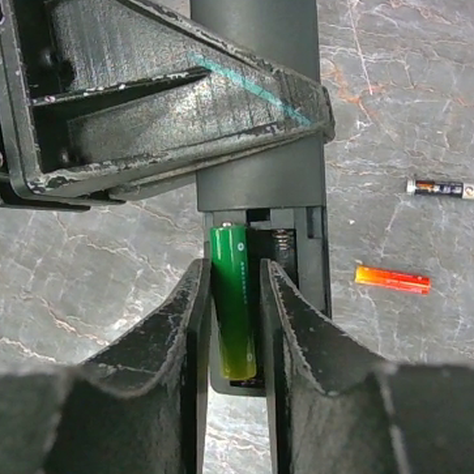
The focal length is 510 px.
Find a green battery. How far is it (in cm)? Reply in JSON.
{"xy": [227, 239], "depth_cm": 14.2}
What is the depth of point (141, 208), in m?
0.36
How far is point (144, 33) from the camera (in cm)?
14.7
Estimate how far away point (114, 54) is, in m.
0.15
